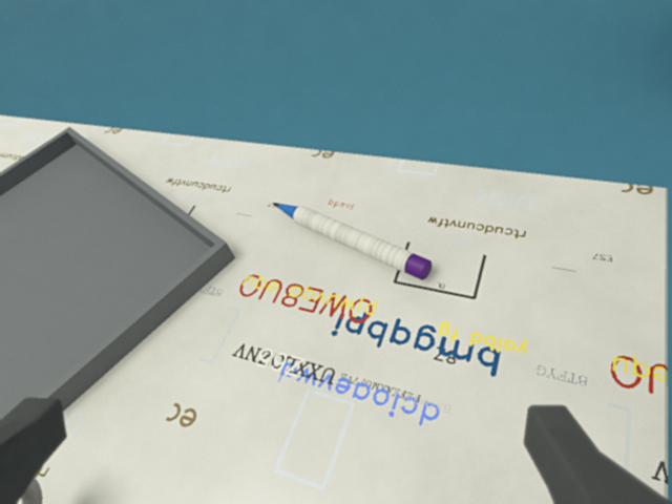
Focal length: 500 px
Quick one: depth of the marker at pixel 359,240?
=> 0.36 m
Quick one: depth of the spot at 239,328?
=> 0.35 m
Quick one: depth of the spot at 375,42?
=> 2.27 m
